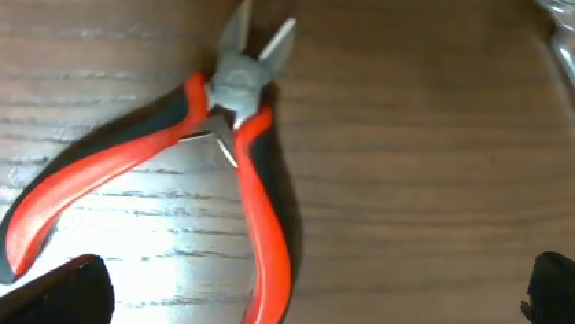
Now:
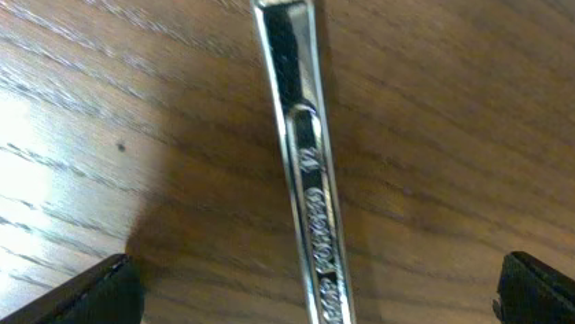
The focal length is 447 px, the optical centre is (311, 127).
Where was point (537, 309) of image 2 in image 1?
on the gripper
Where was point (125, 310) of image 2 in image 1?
on the gripper
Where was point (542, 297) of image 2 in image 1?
on the gripper
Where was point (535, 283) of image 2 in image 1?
on the gripper
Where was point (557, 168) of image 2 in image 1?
out of view
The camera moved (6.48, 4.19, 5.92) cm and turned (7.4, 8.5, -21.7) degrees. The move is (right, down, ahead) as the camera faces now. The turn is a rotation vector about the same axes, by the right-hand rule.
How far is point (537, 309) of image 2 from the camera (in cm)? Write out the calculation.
In image 1: it moves with the camera, so can't triangulate
Depth ~ 8.0 cm
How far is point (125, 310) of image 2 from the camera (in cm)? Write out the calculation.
In image 1: it moves with the camera, so can't triangulate
Depth ~ 8.9 cm
